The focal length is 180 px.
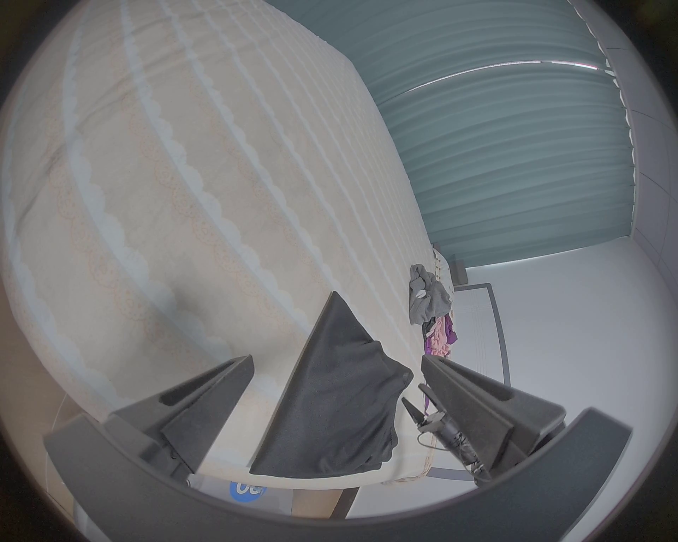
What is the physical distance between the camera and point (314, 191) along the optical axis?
0.250 meters

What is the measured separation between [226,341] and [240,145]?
0.632ft

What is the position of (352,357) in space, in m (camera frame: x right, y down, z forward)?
(0.021, 0.121, 0.241)

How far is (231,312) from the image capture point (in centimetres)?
13.6

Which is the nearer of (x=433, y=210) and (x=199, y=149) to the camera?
(x=199, y=149)

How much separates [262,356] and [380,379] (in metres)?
0.238

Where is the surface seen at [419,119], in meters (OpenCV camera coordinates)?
(0.600, -1.115, 1.029)

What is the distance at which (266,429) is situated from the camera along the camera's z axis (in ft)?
0.435

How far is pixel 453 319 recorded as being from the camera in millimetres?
1090

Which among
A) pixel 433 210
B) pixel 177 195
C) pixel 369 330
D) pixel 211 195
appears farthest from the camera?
pixel 433 210

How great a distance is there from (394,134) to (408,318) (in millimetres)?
1372

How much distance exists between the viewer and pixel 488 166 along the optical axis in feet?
3.364

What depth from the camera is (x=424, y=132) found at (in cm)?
107.7

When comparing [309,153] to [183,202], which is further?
[309,153]

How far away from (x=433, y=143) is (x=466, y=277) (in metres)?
1.244

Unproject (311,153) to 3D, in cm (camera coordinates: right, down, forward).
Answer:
(-4.1, -18.6, 25.7)

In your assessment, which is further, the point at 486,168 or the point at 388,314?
the point at 486,168

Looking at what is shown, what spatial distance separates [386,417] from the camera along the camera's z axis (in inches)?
11.53

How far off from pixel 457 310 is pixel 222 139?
169.0cm

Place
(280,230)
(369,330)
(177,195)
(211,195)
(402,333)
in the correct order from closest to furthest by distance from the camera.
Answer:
(177,195) → (211,195) → (280,230) → (369,330) → (402,333)

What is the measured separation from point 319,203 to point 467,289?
5.543ft

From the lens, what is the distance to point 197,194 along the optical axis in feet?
0.401

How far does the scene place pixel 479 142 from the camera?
3.124ft
